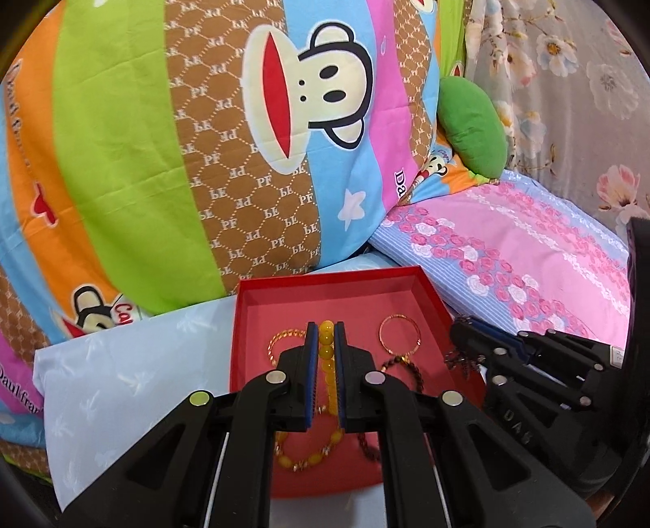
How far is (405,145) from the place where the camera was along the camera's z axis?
0.409 metres

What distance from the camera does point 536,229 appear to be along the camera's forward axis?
0.444 meters

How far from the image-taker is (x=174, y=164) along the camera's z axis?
0.213 meters

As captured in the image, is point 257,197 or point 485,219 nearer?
point 257,197

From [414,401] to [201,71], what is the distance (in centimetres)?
30.2

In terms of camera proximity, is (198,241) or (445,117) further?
(445,117)

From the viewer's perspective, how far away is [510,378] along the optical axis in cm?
9.1

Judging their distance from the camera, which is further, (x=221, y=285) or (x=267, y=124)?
(x=221, y=285)

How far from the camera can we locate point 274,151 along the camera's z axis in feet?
0.844

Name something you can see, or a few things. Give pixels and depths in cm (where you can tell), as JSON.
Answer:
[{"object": "large cartoon-monkey striped quilt", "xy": [203, 142], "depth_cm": 21.5}, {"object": "yellow bead bracelet", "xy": [325, 349]}, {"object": "thin gold hoop", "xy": [400, 335]}, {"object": "red open box", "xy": [309, 284], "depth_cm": 31.5}]

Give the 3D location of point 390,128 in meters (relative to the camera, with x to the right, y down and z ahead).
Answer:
(0.110, -0.229, 0.370)

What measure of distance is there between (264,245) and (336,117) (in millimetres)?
186

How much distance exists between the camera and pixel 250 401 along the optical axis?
0.061 meters

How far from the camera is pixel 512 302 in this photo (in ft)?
0.932

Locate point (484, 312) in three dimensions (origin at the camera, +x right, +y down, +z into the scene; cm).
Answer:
(20.9, 6.4, 27.6)

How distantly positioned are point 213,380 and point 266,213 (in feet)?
0.666

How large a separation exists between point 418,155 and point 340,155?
0.751ft

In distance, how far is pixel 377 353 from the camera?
27.7 centimetres
